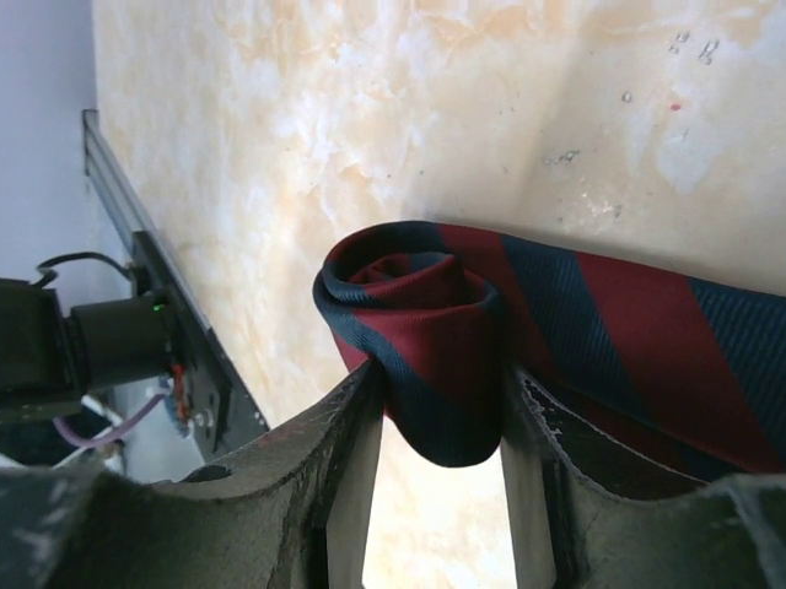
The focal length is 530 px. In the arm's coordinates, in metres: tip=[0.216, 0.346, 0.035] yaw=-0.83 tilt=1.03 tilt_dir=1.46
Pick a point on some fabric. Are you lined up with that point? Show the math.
Fabric: at (735, 379)
Spot straight below the gripper: (440, 371)
Gap right in the image ~ 0.071 m
Gap up in the image ~ 0.011 m
Image right, in the arm's axes = (cos(yaw), sin(yaw)) = (cos(-0.83), sin(-0.83)) = (0.675, -0.738)
Image up, in the arm's axes = (-sin(yaw), cos(yaw)) = (0.738, 0.675)
Move = gap right * image right + gap up * image up = 0.071 * (0.675, -0.738) + 0.011 * (0.738, 0.675) = (0.056, -0.045) m
Target = tip + move = (0.216, 0.346) + (0.056, -0.045) = (0.272, 0.301) m
Length of the move = sqrt(0.056**2 + (-0.045)**2) = 0.072 m
Lined up (within 0.02 m)? 0.072 >= 0.02, so no
